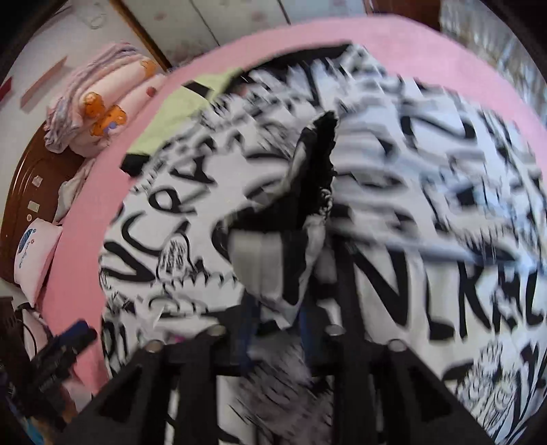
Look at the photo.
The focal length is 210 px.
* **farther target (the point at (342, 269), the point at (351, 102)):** The point at (351, 102).
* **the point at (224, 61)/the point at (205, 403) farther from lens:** The point at (224, 61).
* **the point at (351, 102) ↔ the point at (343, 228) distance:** 204 millimeters.
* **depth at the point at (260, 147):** 255 millimeters.
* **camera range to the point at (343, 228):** 173 millimeters.
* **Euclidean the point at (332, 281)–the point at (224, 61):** 991 millimeters.
